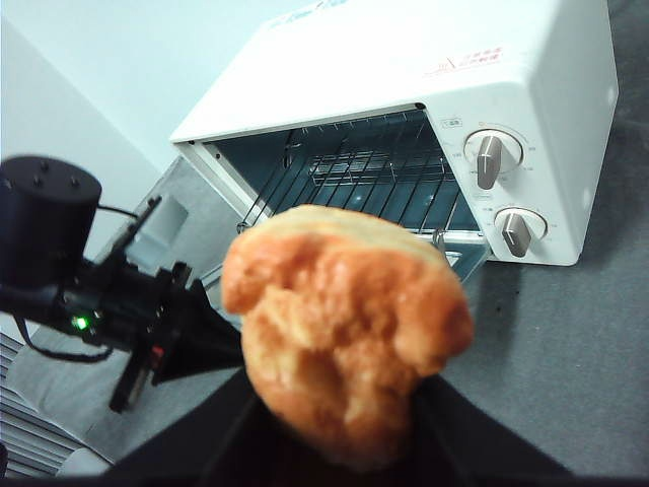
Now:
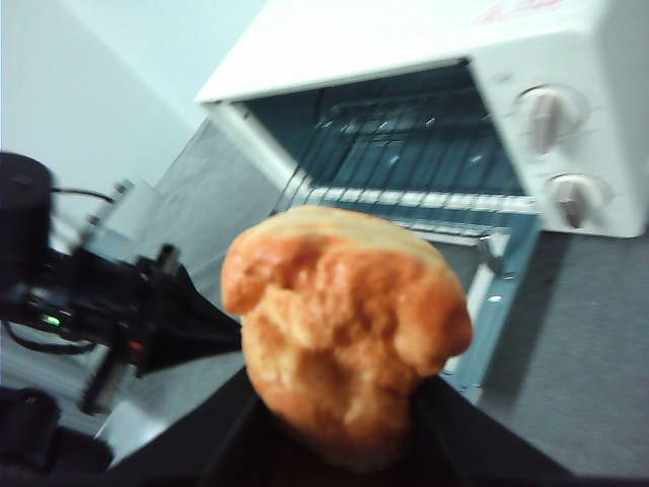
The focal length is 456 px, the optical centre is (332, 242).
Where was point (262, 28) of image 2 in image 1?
[235, 76]
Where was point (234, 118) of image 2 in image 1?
[205, 157]
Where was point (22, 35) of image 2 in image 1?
out of view
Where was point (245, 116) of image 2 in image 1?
[216, 156]
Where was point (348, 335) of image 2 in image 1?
moved
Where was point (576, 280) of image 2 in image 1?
[523, 307]
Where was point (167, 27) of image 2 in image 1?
[136, 75]
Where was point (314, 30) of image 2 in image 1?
[285, 79]
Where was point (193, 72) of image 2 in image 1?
[159, 118]
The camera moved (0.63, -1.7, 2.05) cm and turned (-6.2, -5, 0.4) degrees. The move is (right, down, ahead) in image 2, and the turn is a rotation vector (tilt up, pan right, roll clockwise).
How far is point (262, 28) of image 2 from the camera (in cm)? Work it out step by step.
Same point in image 1: (235, 76)
Lens distortion: small
Without the rotation = (235, 76) rotated by (6.2, 5, -0.4) degrees = (271, 21)
Disparity in x = 271 - 262 = 9 px, too small to triangulate
Depth by eye ≈ 46.0 cm
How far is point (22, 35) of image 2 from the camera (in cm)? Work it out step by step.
Same point in image 1: out of view, so can't triangulate
Depth by eye ≈ 114.1 cm
